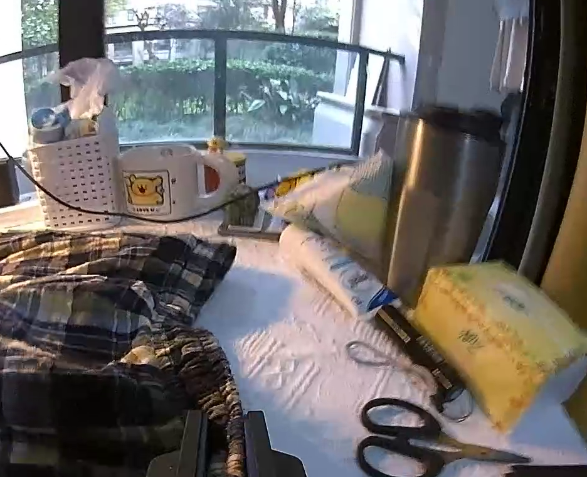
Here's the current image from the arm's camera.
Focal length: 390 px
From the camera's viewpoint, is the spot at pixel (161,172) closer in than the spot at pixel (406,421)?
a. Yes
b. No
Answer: b.
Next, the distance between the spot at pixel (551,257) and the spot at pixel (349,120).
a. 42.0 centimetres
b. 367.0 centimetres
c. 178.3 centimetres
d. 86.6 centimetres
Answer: c.
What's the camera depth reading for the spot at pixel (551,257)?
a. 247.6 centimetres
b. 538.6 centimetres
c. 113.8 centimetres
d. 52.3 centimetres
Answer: d.
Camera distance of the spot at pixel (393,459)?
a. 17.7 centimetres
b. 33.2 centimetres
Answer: a.
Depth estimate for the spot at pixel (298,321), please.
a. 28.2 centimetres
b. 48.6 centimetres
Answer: a.
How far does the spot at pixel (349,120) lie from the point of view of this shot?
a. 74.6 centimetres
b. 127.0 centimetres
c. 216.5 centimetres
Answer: c.
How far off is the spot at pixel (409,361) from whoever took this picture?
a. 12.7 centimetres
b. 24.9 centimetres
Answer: b.
